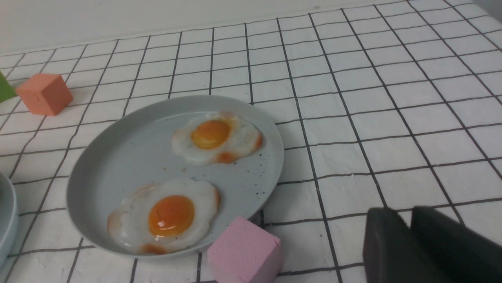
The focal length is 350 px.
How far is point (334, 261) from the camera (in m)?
0.239
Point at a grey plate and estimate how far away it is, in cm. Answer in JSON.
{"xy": [118, 157], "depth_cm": 33.9}
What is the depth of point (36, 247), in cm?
27.9
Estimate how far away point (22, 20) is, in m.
0.517
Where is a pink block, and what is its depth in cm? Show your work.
Location: (245, 253)
Edge pixels: (208, 250), (282, 250)
Size in pixels = 282 - 208 = 74 px
Actual size ≈ 4.5 cm
Depth = focal length × actual size / size in pixels = 350 × 4.5 / 74 = 21.3 cm
